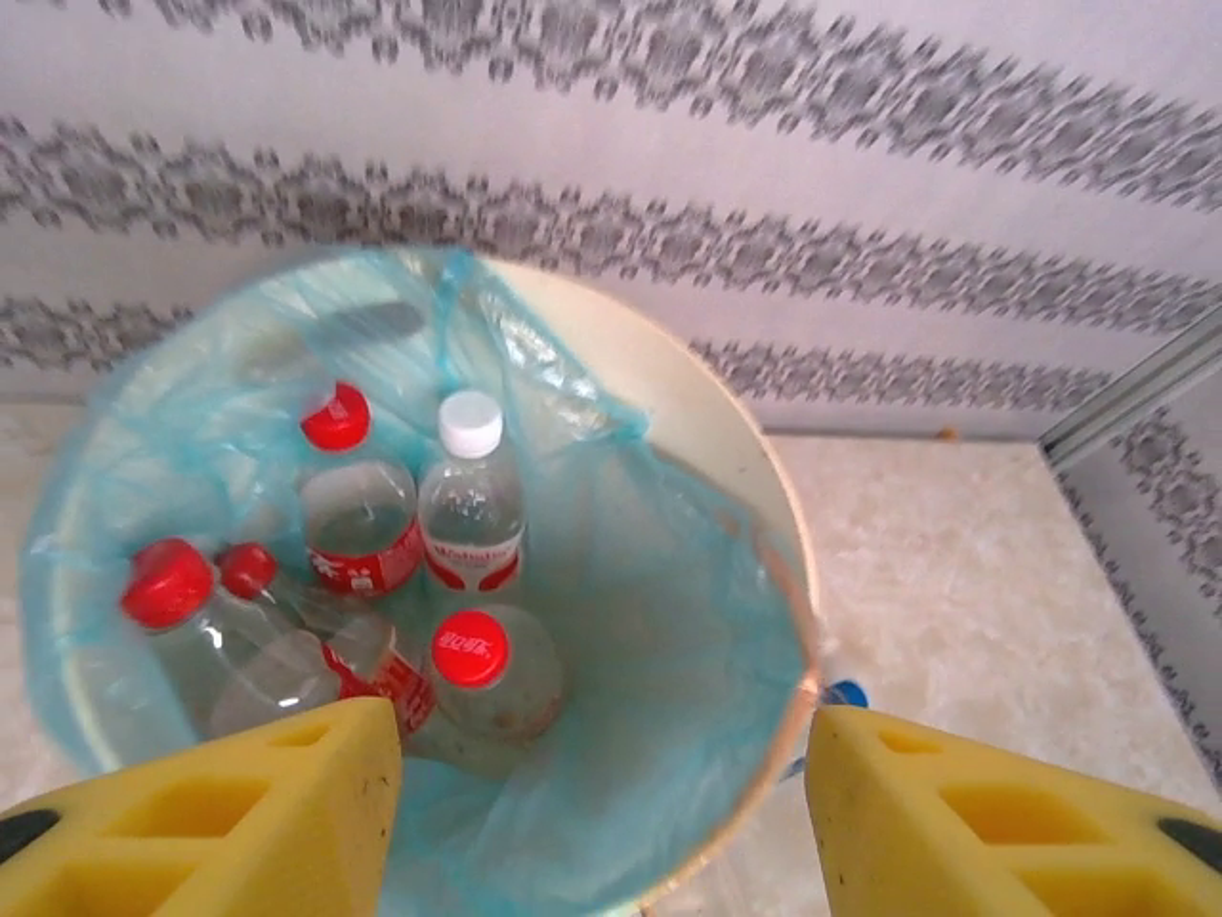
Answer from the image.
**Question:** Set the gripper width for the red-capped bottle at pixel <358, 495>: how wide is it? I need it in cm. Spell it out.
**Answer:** six centimetres

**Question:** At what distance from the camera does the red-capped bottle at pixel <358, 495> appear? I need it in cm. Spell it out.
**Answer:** thirty-eight centimetres

